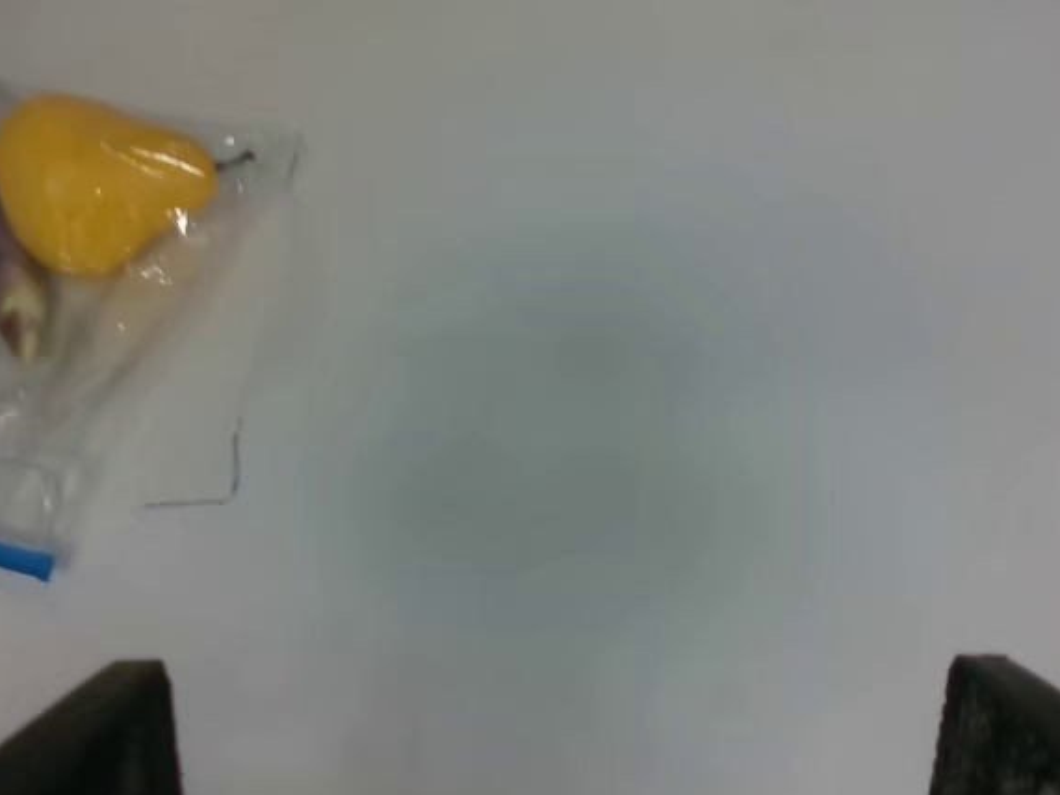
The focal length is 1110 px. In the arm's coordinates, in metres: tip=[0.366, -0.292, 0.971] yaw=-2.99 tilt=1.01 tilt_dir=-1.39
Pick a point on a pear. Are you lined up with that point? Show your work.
Pear: pixel (95, 182)
Where the gripper would land if it went straight down: below the picture
Offset right in the picture ≈ -0.191 m
Offset up in the picture ≈ 0.331 m
Picture right, in the arm's axes = (cos(yaw), sin(yaw)) = (cos(-2.99), sin(-2.99)) = (-0.989, -0.151)
Picture up, in the arm's axes = (-sin(yaw), cos(yaw)) = (0.151, -0.989)
Move = offset right · picture right + offset up · picture up = -0.191 · (-0.989, -0.151) + 0.331 · (0.151, -0.989) = (0.239, -0.299) m
Target = tip + move = (0.366, -0.292) + (0.239, -0.299) = (0.605, -0.591) m
Distance to move = √(0.239² + (-0.299)²) = 0.383 m
Lined up (within 0.02 m)? 0.383 ≥ 0.02, so no
